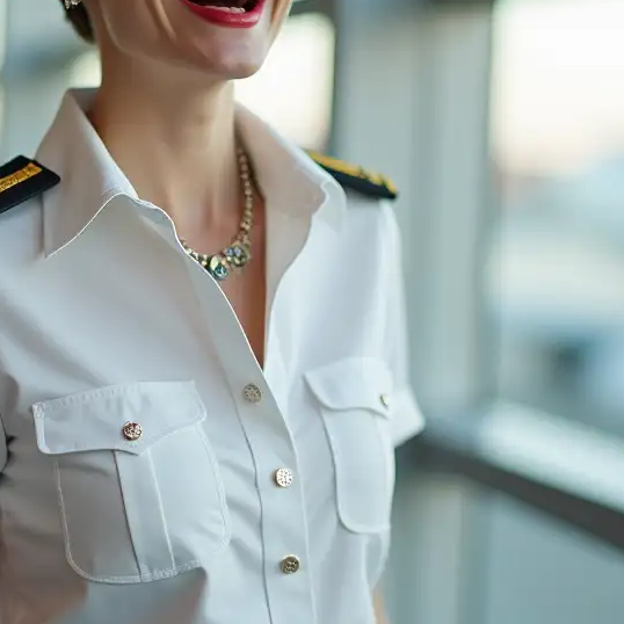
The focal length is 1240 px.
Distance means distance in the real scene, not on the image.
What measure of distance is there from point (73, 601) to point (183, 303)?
0.30 metres

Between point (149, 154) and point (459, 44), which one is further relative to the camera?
point (459, 44)

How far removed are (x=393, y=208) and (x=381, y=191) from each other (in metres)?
0.50

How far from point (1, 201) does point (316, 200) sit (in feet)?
1.11

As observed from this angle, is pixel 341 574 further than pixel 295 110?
No

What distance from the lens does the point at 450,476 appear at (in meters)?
2.02

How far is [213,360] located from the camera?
1.22 meters

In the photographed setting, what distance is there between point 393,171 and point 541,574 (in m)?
23.4

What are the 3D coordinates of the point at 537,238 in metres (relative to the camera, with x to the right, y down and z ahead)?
(7.54, -2.49, 42.12)

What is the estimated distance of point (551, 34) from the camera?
2.16 metres

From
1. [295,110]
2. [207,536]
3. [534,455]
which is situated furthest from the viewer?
[295,110]

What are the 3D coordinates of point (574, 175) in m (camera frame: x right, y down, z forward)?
(8.85, -4.63, 42.40)

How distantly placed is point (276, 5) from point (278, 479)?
47 cm

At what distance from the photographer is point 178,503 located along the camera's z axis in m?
1.17

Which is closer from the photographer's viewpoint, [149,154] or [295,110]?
[149,154]

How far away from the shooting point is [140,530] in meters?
1.15

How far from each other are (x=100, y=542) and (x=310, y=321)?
1.07ft

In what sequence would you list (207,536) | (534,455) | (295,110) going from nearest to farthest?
(207,536)
(534,455)
(295,110)

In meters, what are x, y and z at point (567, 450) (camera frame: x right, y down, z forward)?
(0.36, 0.20, 1.82)

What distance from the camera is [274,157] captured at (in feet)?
4.53

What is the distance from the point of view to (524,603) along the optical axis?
21.2 metres

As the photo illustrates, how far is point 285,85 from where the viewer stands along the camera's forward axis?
2.39m

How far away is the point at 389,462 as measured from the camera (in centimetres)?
134
